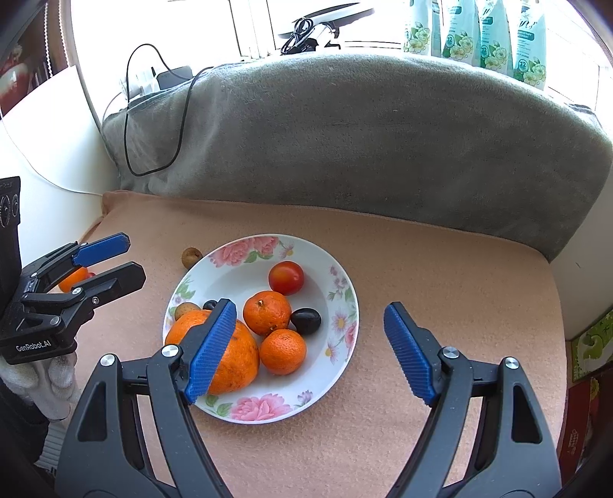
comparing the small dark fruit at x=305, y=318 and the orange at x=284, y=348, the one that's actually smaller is the small dark fruit.
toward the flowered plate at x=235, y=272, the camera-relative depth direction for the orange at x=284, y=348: farther
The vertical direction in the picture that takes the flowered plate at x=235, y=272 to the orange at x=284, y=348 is down.
